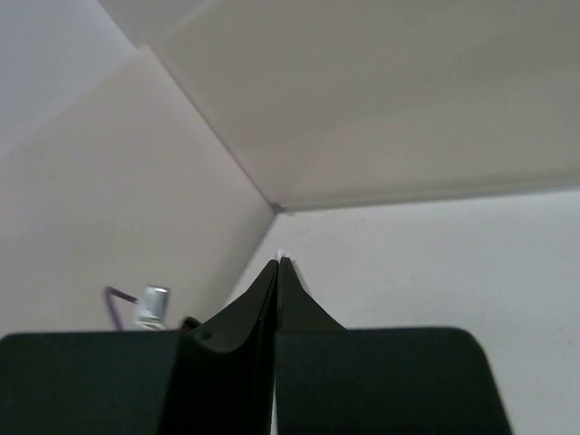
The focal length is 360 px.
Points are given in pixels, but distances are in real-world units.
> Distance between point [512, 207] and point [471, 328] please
25.4 centimetres
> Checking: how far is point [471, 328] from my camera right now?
54.0 centimetres
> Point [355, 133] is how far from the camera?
76.1 centimetres
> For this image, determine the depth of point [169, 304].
86.6 centimetres
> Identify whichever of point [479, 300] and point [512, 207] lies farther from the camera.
Point [512, 207]
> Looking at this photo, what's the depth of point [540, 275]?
53.9 centimetres
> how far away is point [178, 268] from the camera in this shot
88.6 centimetres
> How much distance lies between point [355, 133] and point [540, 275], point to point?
42.6 centimetres
